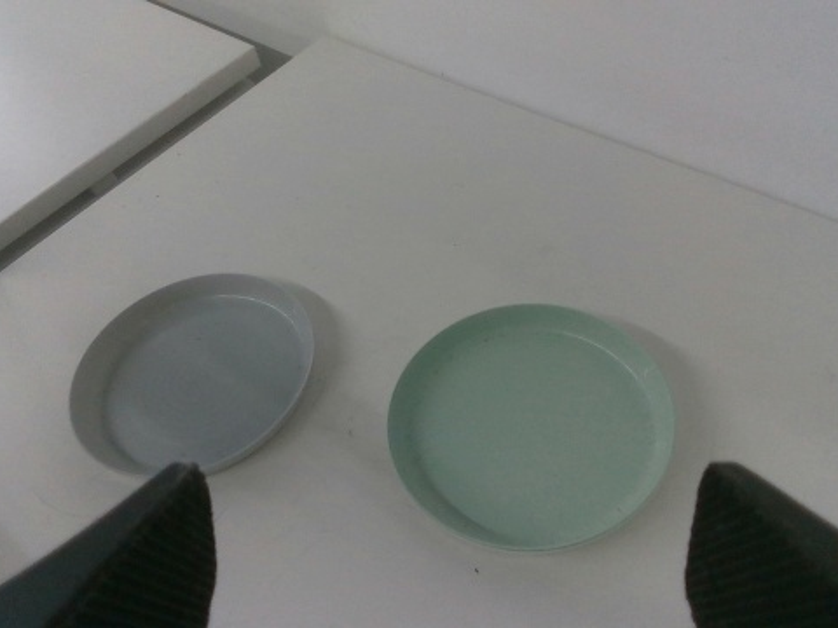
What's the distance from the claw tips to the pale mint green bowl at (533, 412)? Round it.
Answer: 42 centimeters.
